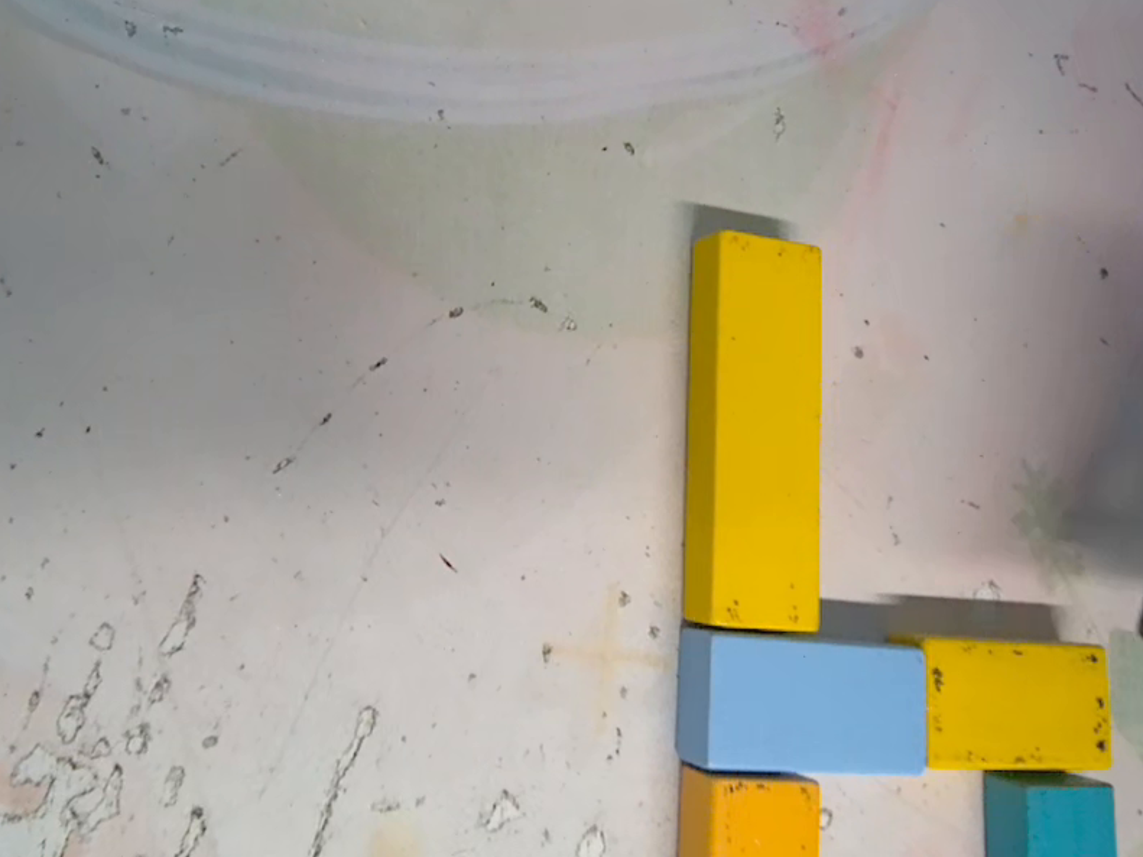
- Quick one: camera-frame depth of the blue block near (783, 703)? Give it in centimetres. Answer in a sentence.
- Measured from the camera, the blue block near (783, 703) is 22.6 centimetres away.
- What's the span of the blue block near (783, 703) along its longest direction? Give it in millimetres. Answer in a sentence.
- At full length, the blue block near (783, 703) measures close to 62 millimetres.
